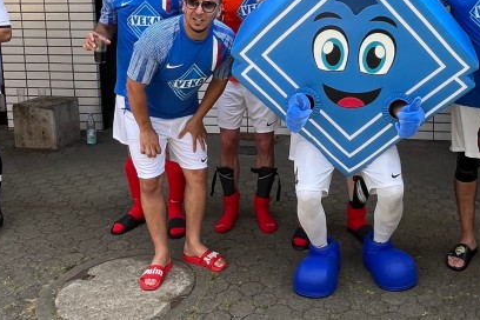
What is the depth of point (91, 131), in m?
6.203
